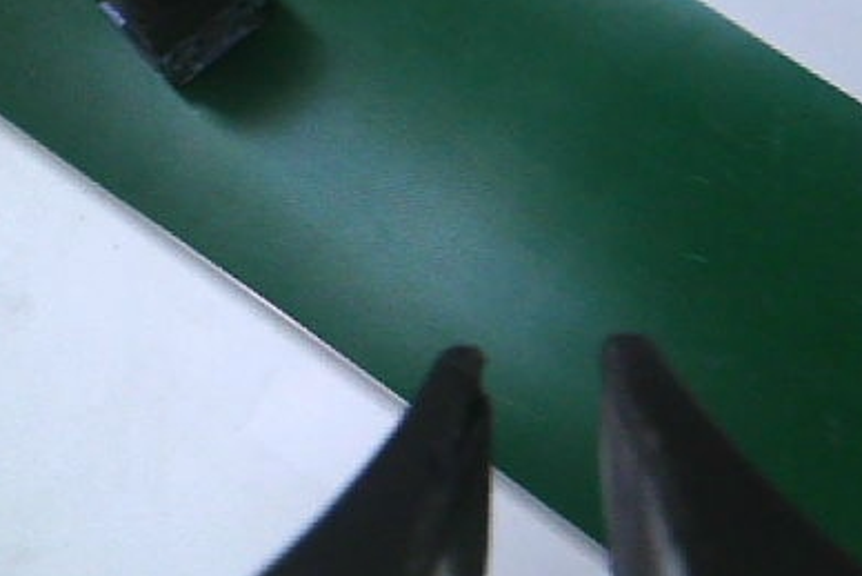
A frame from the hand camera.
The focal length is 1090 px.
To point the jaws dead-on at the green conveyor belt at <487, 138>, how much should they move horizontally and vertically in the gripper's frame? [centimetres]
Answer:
It's 2.0 centimetres left and 4.2 centimetres down in the gripper's frame.
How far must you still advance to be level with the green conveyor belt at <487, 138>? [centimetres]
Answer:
Roughly 19.6 centimetres ahead of the tips.
